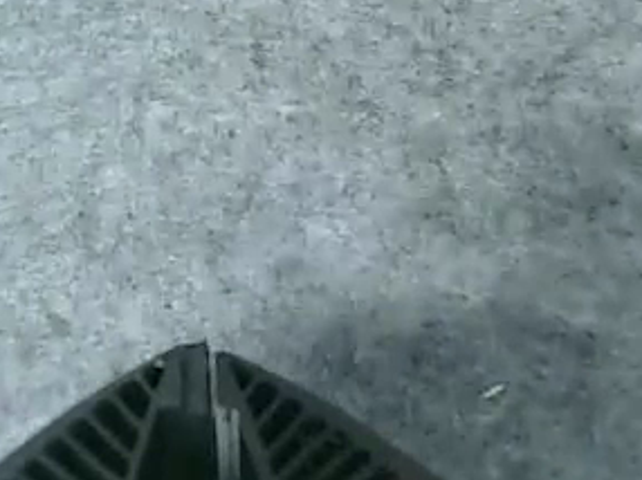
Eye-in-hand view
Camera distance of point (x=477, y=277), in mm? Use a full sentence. Point (x=477, y=277) has a depth from the camera of 178 mm.
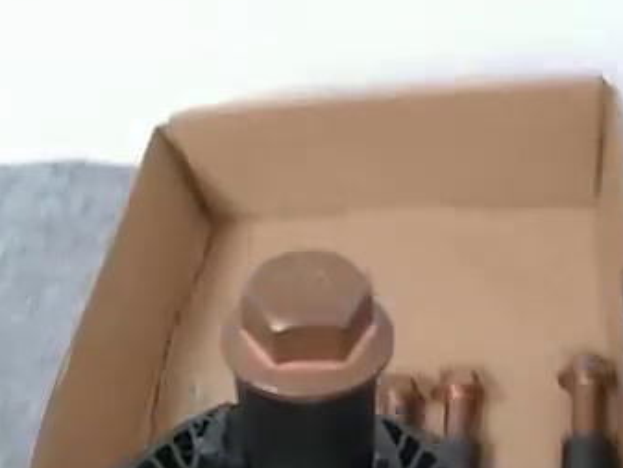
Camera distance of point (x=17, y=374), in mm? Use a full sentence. Point (x=17, y=374) has a depth from the camera of 393 mm.
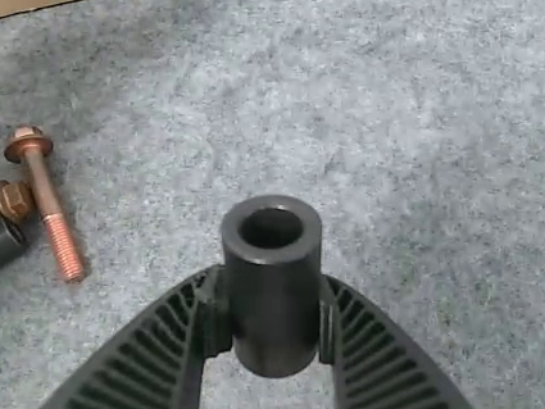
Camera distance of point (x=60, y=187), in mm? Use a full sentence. Point (x=60, y=187) has a depth from the camera of 268 mm.
